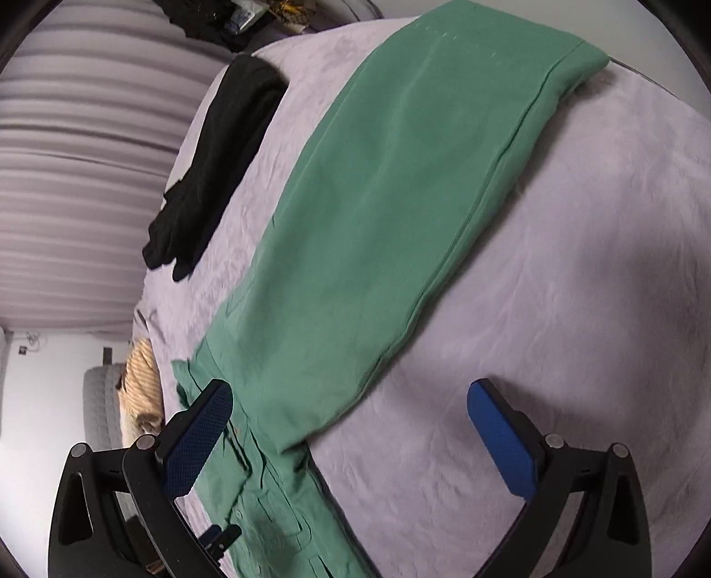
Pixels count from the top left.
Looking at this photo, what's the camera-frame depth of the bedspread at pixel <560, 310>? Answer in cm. 9.4
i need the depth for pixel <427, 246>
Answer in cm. 13.6
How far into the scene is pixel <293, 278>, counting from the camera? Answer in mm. 208
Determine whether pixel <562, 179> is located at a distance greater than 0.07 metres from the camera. yes
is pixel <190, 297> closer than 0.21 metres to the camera no
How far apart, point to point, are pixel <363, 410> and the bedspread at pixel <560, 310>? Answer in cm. 13.1
